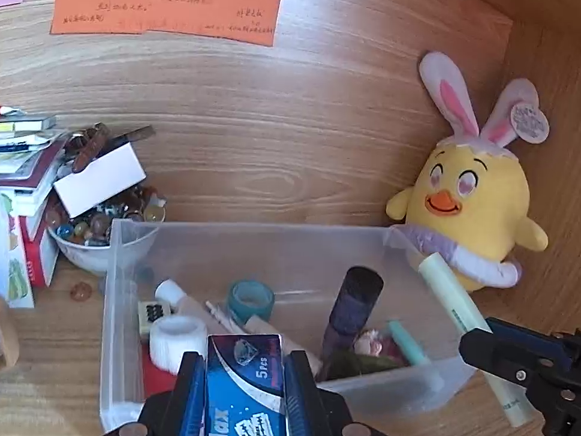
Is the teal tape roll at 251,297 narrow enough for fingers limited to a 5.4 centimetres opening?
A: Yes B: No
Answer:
A
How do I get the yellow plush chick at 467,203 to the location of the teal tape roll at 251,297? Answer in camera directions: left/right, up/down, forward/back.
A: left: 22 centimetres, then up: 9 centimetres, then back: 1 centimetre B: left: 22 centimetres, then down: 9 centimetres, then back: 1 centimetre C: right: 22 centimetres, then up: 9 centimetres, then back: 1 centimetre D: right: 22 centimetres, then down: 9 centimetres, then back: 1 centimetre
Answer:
B
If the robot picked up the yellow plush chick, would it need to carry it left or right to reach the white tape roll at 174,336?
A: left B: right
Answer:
A
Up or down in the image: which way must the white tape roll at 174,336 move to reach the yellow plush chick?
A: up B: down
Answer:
A
